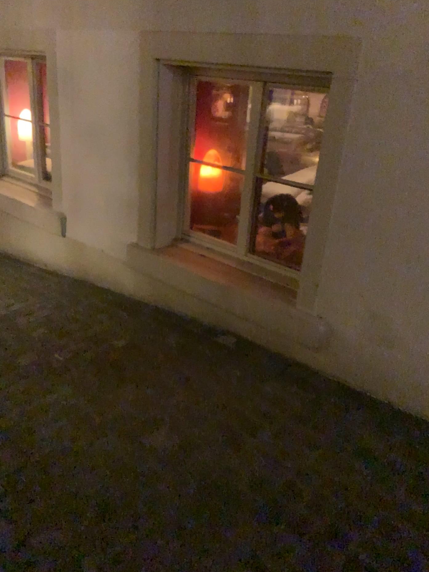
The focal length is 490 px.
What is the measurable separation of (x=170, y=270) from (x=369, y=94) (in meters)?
1.42

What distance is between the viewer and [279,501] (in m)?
1.65

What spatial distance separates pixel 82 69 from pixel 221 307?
166 cm

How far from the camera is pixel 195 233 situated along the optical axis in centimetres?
306

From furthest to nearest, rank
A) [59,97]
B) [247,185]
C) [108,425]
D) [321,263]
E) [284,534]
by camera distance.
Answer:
[59,97] > [247,185] > [321,263] > [108,425] > [284,534]

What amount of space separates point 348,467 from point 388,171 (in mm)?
1120

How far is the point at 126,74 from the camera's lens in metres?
2.71

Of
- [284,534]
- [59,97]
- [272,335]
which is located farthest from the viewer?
[59,97]

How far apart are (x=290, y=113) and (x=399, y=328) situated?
3.71 ft

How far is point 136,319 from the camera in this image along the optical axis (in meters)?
2.86

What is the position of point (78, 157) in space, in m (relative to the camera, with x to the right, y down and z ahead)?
(-0.89, -0.84, 3.19)

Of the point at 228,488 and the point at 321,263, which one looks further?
the point at 321,263

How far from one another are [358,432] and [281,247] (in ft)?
3.63

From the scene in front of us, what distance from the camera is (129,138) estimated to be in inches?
112

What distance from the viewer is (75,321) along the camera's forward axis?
2.84 m

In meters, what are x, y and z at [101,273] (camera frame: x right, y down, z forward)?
(-0.76, -0.09, 3.34)

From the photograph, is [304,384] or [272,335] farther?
[272,335]

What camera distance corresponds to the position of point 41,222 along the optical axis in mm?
3720

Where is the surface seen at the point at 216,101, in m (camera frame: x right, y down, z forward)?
(0.01, -1.00, 2.65)

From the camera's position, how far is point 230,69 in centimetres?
232

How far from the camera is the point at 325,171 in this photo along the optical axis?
206 centimetres

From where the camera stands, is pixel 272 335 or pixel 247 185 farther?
pixel 247 185

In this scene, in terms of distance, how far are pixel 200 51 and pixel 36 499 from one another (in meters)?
2.01
